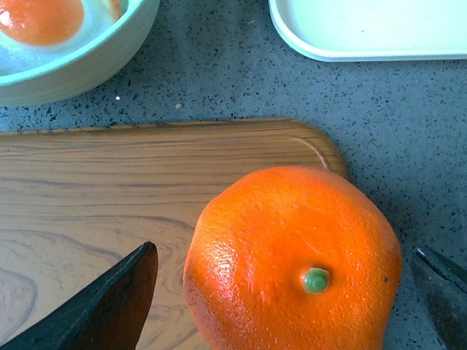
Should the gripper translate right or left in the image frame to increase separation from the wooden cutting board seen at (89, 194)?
Right.
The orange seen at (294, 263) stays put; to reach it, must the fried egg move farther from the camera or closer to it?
Closer.
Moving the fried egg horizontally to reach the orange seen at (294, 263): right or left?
Right.
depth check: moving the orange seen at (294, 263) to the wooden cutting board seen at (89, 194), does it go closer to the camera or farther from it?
Farther.
